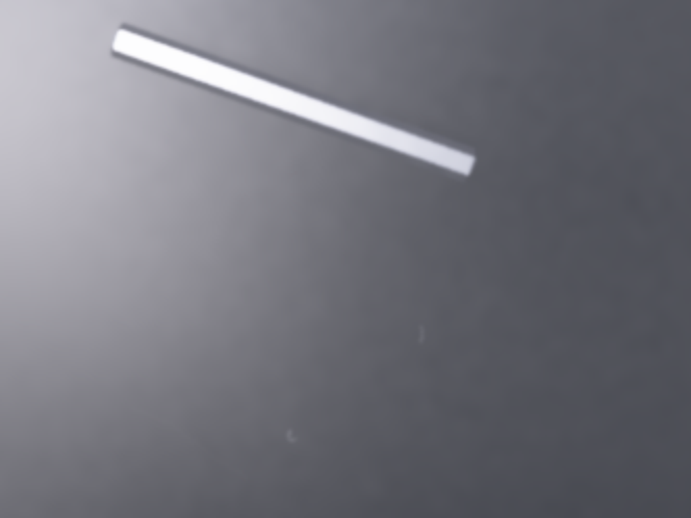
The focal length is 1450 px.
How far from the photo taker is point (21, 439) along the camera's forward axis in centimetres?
20.4

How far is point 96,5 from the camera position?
197 mm

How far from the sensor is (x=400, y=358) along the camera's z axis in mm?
207

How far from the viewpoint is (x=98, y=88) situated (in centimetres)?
19.8

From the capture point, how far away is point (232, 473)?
20.7 centimetres
